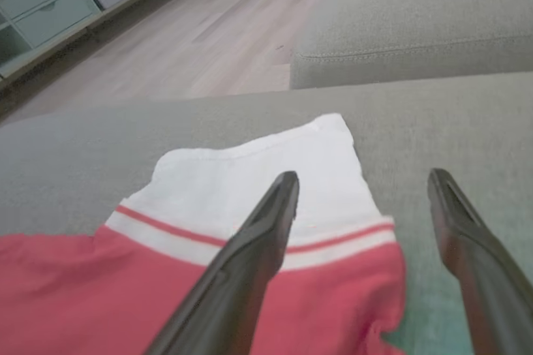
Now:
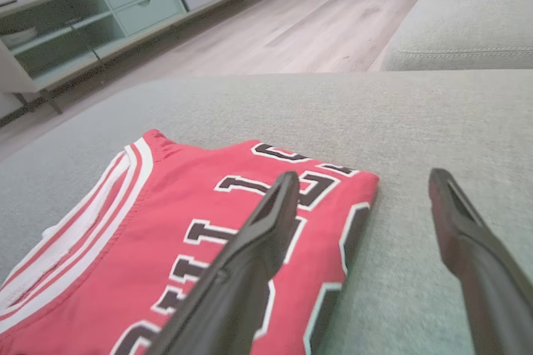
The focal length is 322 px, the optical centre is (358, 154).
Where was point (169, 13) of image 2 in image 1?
[81, 15]
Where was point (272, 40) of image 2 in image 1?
[200, 34]
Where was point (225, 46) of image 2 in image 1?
[148, 45]
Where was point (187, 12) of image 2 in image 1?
[102, 12]
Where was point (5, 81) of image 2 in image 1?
out of view
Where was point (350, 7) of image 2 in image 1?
out of view
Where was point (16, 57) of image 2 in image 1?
out of view
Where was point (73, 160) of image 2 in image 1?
out of view
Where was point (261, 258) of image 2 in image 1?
on the gripper
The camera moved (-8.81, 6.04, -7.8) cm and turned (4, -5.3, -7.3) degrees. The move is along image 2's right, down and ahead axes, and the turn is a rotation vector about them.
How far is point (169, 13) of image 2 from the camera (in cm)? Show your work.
Same point in image 1: (81, 15)
Lens distortion: too large to triangulate
Estimated depth: about 199.9 cm
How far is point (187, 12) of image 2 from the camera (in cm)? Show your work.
Same point in image 1: (102, 12)
Lens distortion: too large to triangulate
Estimated depth: about 210.3 cm
